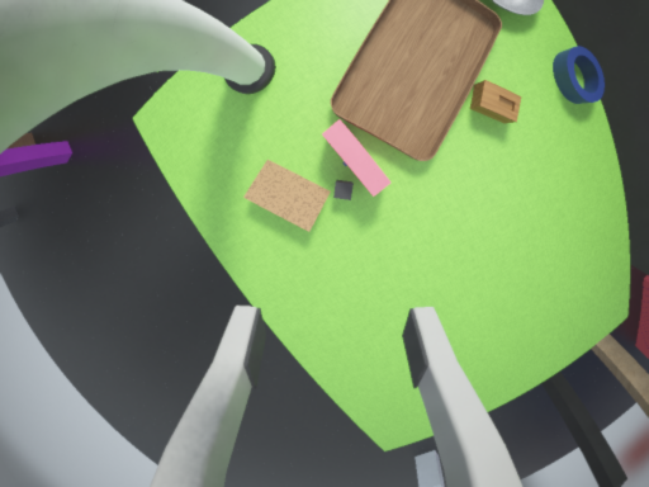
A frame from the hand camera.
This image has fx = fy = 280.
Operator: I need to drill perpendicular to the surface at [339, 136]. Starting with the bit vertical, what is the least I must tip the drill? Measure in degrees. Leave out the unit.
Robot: 0
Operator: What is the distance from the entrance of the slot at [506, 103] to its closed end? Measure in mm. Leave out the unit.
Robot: 9
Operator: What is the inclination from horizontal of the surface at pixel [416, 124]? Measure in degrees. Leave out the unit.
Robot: 0
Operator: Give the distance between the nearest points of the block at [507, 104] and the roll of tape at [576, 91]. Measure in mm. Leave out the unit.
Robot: 133
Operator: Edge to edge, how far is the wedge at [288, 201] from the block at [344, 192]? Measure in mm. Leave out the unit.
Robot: 7
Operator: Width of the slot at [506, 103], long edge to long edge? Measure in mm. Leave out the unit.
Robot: 17
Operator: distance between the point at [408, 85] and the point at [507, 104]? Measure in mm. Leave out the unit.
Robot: 170
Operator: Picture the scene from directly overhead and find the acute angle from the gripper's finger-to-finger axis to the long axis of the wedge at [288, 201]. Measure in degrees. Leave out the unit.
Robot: 27
